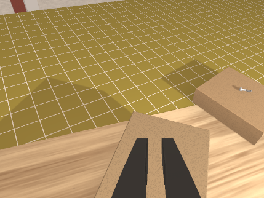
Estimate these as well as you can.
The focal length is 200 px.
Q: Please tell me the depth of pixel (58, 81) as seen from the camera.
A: Around 346mm.
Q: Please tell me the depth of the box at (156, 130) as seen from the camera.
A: Around 192mm.
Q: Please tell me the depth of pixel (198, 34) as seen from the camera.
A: Around 492mm.
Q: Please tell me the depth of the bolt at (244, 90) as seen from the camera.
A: Around 289mm.
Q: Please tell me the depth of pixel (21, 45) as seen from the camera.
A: Around 425mm.
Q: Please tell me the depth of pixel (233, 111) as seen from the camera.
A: Around 263mm.
